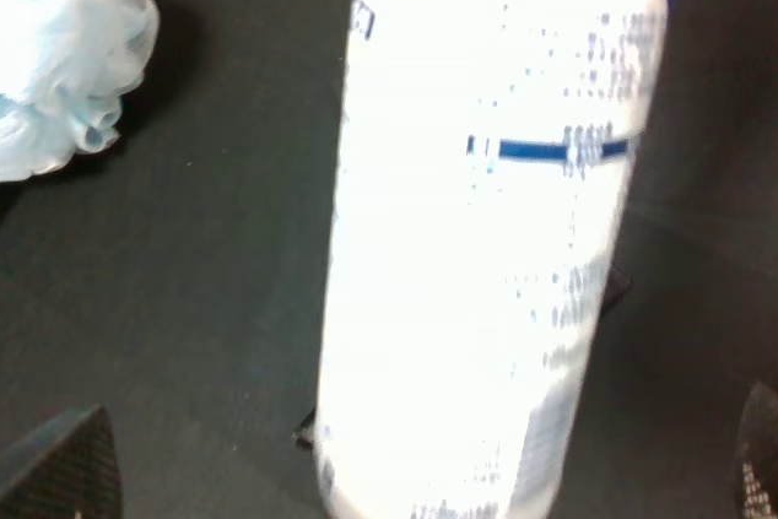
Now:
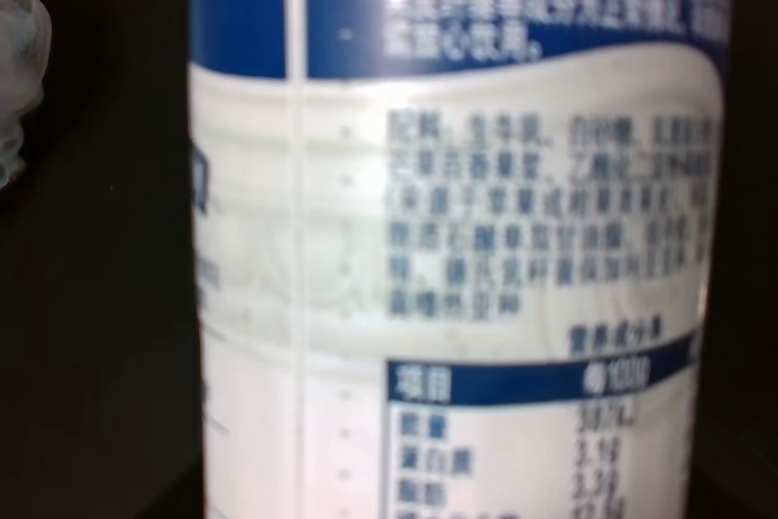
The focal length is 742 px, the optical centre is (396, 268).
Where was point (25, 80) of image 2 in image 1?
[132, 63]
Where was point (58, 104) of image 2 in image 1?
[152, 90]
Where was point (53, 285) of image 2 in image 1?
[129, 238]
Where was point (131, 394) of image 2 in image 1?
[185, 337]
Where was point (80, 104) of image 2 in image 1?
[171, 92]
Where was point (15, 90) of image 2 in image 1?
[123, 70]
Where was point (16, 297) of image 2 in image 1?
[97, 245]
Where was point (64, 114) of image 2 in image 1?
[156, 99]
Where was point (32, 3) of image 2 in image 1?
[146, 2]
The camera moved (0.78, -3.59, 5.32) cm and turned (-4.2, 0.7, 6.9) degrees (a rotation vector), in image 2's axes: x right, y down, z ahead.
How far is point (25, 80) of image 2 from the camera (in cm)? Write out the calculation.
Same point in image 1: (132, 63)
Lens distortion: small
With the camera's turn undone = (132, 63) rotated by (4.2, -0.7, -6.9) degrees = (89, 37)
Parallax in x = 89 - 25 = 64 px
Pixels from centre = 89 - 396 = -307 px
Depth = (focal length * move right - pixels from centre * move ahead) / parallax = (742 * 0.78 - (-307) * 5.32) / 64 = (578.76 - (-1633.24)) / 64 = 2212 / 64 = 34.6 cm
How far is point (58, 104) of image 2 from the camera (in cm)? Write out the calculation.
Same point in image 1: (152, 90)
Lens distortion: small
With the camera's turn undone = (152, 90) rotated by (4.2, -0.7, -6.9) degrees = (114, 63)
Parallax in x = 114 - 58 = 56 px
Pixels from centre = 114 - 396 = -282 px
Depth = (focal length * move right - pixels from centre * move ahead) / parallax = (742 * 0.78 - (-282) * 5.32) / 56 = (578.76 - (-1500.24)) / 56 = 2079 / 56 = 37.1 cm
